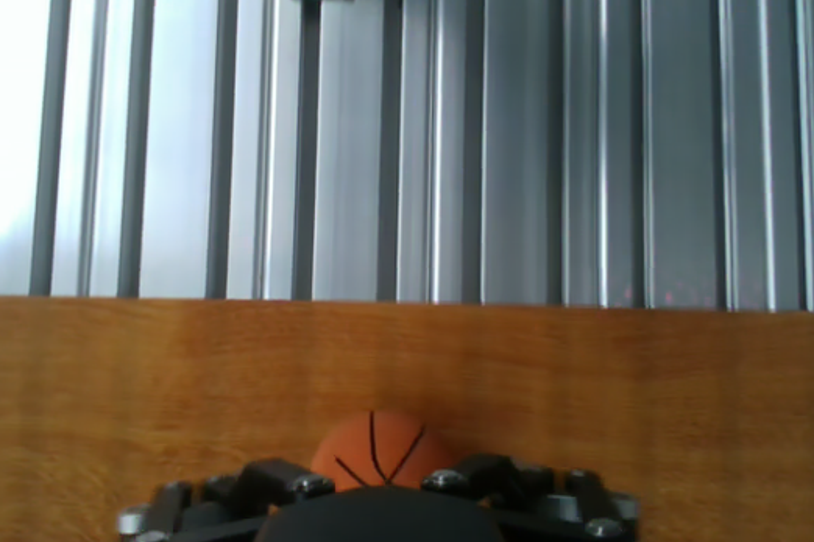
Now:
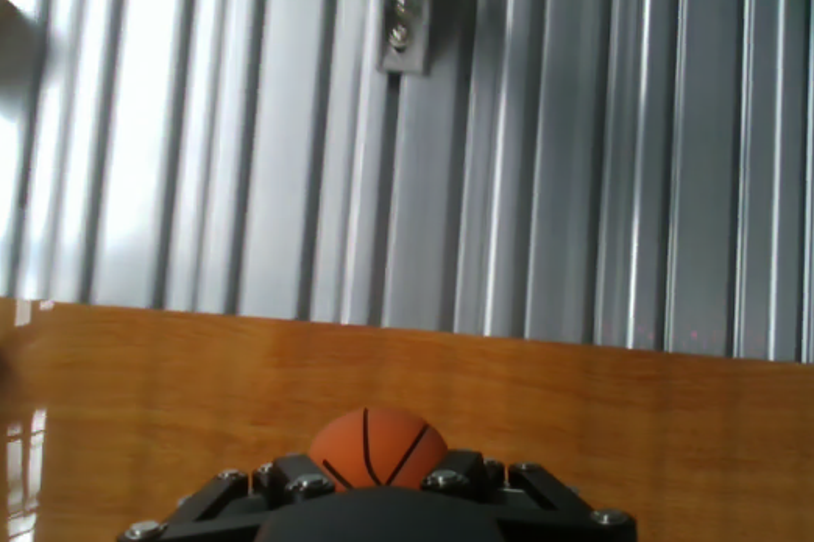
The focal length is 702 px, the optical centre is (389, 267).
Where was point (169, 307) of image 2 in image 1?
[55, 293]
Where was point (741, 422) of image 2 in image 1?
[741, 387]
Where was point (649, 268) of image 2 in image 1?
[622, 213]
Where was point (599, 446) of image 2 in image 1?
[575, 425]
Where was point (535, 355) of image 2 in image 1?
[494, 322]
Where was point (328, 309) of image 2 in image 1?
[245, 283]
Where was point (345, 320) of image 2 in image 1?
[266, 295]
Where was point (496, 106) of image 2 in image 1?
[433, 37]
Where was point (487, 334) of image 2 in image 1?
[436, 300]
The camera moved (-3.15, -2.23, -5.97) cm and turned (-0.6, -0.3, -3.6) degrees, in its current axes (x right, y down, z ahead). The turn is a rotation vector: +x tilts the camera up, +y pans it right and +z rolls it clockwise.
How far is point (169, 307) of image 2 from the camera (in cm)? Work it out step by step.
In image 1: (55, 293)
Lens distortion: small
Corrected for the turn = (55, 293) rotated by (0.6, 0.3, 3.6) degrees = (59, 265)
Disparity in x = 59 − 169 = -110 px
Pixels from centre = 59 − 389 = -330 px
Depth = (focal length × move right − pixels from centre × move ahead) ÷ disparity = (702 × (-3.15) − (-330) × (-5.97)) ÷ (-110) = (-2211.3 − 1970.1) ÷ (-110) = -4181.4 ÷ (-110) = 38.0 cm
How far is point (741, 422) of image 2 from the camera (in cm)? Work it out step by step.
In image 1: (741, 387)
Lens distortion: small
Corrected for the turn = (741, 387) rotated by (0.6, 0.3, 3.6) degrees = (737, 402)
Disparity in y = 402 − 422 = -20 px
Pixels from centre = 402 − 267 = 135 px
Depth = (focal length × move down − pixels from centre × move ahead) ÷ disparity = (702 × (-2.23) − 135 × (-5.97)) ÷ (-20) = (-1565.46 − (-805.95)) ÷ (-20) = -759.51 ÷ (-20) = 38.0 cm
